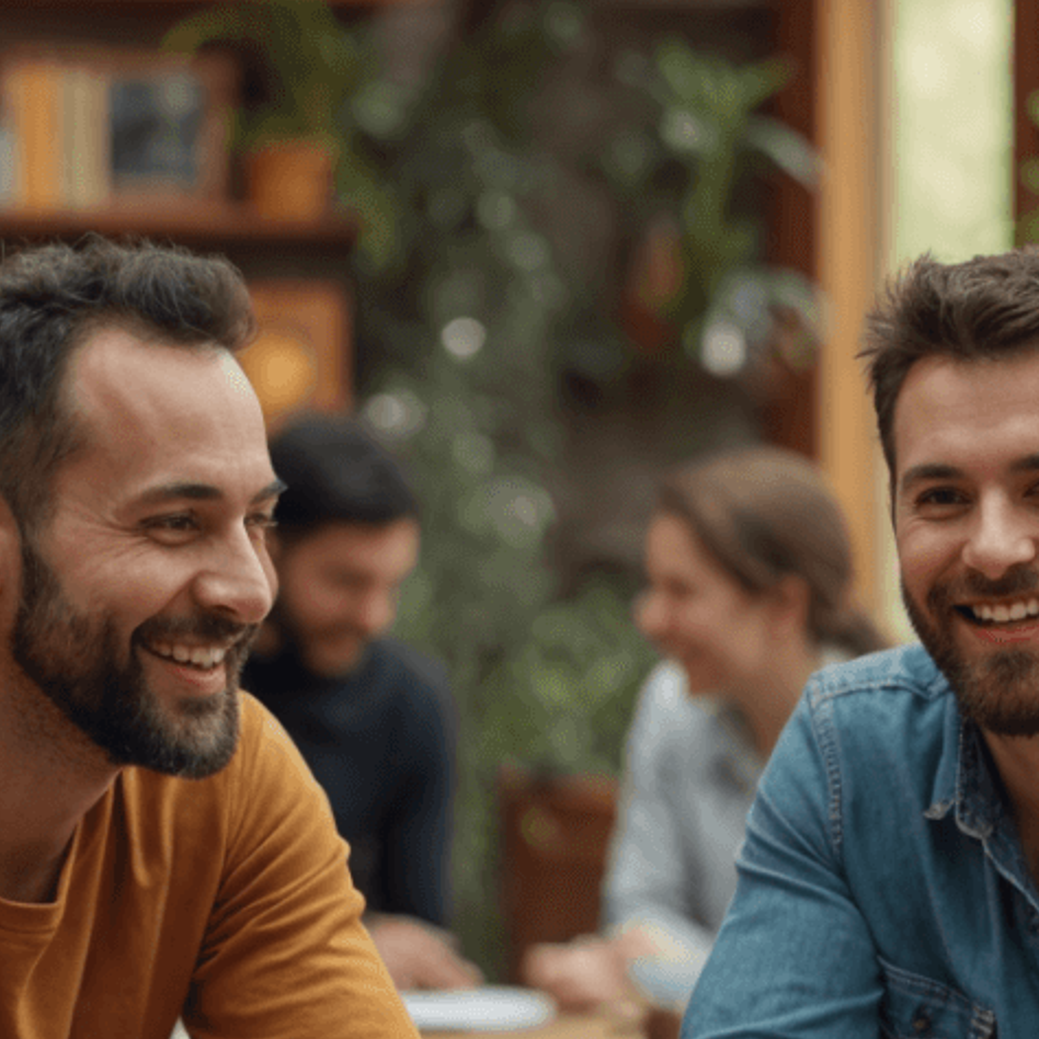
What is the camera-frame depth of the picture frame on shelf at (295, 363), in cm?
539.5
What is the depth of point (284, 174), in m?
5.344
